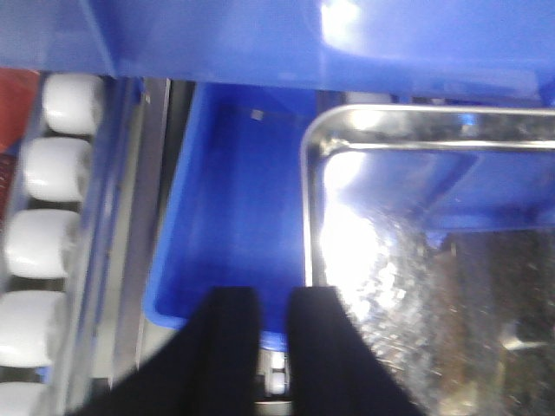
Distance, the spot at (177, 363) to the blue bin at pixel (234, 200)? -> The distance of the spot at (177, 363) from the blue bin at pixel (234, 200) is about 0.673 m.
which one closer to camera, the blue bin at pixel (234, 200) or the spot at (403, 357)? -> Of the spot at (403, 357) and the blue bin at pixel (234, 200), the one nearer the lens is the spot at (403, 357).
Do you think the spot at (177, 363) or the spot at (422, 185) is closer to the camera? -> Of the spot at (177, 363) and the spot at (422, 185), the camera is closer to the spot at (177, 363).
